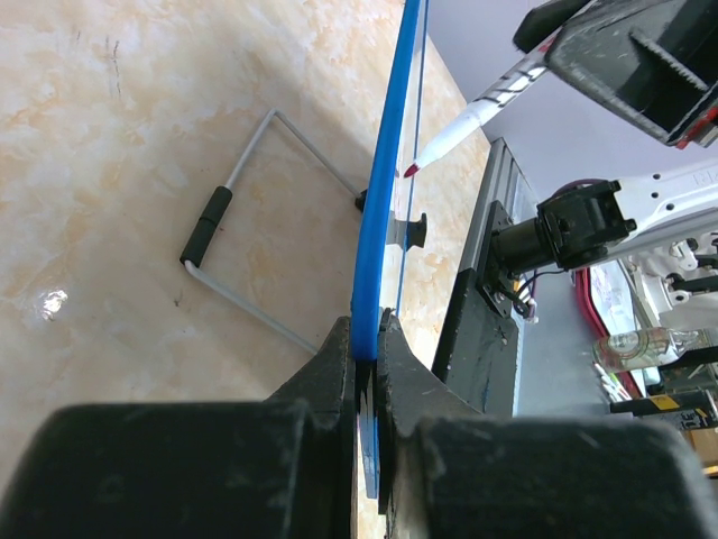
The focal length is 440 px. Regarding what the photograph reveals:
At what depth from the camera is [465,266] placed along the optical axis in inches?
19.66

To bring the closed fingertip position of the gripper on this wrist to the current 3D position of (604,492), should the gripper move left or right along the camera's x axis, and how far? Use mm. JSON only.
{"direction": "right", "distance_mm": 16}

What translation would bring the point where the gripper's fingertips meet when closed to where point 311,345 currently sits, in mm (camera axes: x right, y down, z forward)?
(-35, 29, 130)

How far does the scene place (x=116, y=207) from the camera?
0.209 meters

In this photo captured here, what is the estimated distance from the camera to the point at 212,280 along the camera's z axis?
0.779ft

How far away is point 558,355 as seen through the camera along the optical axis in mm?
652

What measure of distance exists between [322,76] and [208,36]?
12.0cm

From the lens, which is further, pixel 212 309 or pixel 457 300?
pixel 457 300

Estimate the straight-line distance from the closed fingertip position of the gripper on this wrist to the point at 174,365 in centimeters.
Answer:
11.2

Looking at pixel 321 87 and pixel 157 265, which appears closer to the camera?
pixel 157 265

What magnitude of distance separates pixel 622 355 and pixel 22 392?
85.3 centimetres

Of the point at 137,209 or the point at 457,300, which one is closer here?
the point at 137,209

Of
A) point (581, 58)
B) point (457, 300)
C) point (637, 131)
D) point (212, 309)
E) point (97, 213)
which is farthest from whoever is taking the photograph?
point (637, 131)

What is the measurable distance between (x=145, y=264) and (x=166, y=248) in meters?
0.015

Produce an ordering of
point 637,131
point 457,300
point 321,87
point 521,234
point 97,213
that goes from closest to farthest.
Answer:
point 97,213 < point 321,87 < point 457,300 < point 521,234 < point 637,131

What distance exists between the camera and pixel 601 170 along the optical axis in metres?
0.775

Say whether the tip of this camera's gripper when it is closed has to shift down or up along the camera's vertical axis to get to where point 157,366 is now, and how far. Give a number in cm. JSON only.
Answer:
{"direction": "down", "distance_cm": 2.5}

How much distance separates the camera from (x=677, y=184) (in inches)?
17.84

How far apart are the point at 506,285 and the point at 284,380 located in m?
0.367

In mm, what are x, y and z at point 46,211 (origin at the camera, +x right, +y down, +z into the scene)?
(-136, -25, 185)

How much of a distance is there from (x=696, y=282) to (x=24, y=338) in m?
1.677

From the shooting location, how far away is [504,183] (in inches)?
28.08

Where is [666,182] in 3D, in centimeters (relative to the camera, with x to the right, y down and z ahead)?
(31.8, -9.2, 45.6)

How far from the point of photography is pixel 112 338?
190 mm

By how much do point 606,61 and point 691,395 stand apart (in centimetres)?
72.0

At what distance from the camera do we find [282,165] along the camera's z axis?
313 mm

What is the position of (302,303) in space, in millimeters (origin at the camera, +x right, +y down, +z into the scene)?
(-41, 22, 286)
